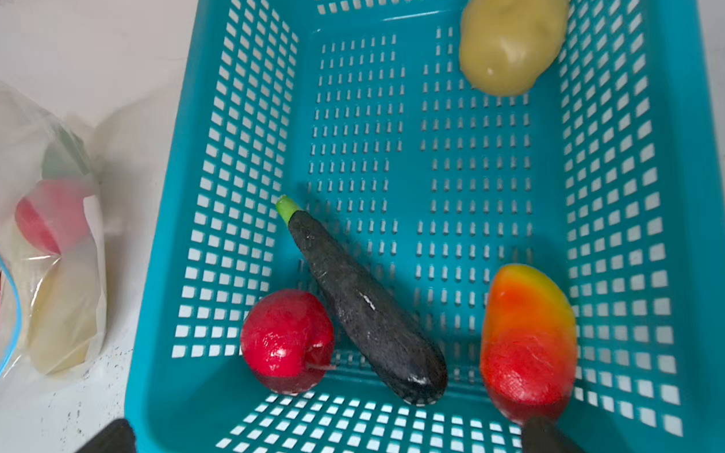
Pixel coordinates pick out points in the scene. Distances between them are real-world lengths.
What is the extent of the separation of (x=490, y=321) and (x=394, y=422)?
0.08 metres

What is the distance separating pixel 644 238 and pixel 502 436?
12.0cm

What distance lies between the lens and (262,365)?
9.21 inches

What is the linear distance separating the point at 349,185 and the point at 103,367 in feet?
0.87

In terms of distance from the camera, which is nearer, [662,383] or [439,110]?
[662,383]

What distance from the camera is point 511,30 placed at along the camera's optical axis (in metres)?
0.25

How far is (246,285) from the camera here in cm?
27.0

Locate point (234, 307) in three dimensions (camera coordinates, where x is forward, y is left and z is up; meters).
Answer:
(0.258, 0.088, -0.052)

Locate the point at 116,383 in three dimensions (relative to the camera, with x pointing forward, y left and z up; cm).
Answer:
(31.8, 21.4, -12.7)

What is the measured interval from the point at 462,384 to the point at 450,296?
5.3 centimetres

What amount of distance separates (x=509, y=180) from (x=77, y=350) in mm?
364

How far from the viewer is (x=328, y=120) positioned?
12.78 inches

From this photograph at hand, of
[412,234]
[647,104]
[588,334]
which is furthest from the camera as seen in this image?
[412,234]

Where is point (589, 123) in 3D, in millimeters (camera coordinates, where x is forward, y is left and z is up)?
(239, -131, 57)

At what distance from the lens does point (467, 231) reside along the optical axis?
279 mm

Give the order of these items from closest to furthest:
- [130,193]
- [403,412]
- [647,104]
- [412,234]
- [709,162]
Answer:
1. [709,162]
2. [647,104]
3. [403,412]
4. [412,234]
5. [130,193]

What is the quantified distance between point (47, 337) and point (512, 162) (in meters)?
0.37

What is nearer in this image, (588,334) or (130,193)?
(588,334)

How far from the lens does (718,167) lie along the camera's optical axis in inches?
6.40

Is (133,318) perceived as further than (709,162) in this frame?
Yes

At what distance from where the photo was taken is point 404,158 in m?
0.30

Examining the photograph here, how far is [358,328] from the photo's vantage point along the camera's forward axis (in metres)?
0.25

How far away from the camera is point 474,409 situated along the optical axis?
24.5 cm
